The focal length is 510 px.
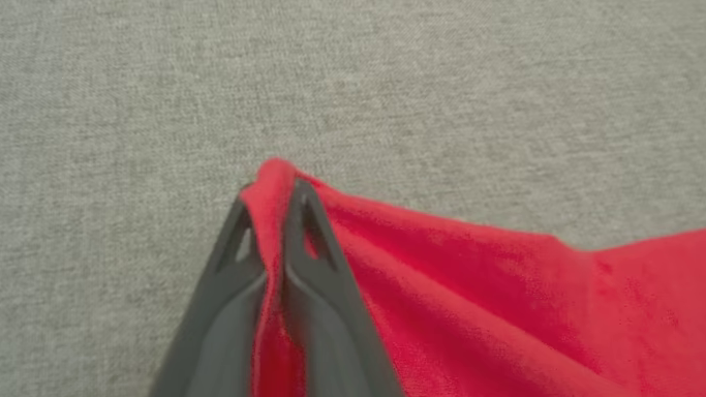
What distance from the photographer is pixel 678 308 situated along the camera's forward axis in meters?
0.125

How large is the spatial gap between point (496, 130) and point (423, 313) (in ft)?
0.200

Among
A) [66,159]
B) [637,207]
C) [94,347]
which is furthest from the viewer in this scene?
[637,207]

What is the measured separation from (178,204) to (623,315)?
103 millimetres

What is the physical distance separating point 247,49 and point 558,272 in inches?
4.03

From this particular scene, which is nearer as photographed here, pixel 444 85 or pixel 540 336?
pixel 540 336

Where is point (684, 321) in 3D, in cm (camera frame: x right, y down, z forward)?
(7.2, 2.6, 12.4)

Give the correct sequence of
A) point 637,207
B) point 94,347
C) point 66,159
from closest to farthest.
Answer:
point 94,347 → point 66,159 → point 637,207

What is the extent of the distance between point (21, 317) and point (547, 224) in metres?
0.122

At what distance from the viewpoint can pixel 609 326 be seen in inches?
4.69

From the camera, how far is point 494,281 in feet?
0.390

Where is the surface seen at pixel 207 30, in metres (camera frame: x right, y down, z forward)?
(-0.045, -0.053, 0.151)

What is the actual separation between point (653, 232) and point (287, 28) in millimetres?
113

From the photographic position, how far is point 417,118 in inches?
5.65

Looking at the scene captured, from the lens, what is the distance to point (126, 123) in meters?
0.127

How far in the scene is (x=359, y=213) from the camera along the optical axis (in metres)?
0.120

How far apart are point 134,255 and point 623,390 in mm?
105

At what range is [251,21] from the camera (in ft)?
0.516

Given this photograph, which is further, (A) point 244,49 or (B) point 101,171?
(A) point 244,49

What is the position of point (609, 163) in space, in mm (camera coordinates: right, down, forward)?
(67, -10, 145)

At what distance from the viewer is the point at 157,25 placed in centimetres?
15.0

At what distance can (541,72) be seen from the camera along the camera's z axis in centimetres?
16.2
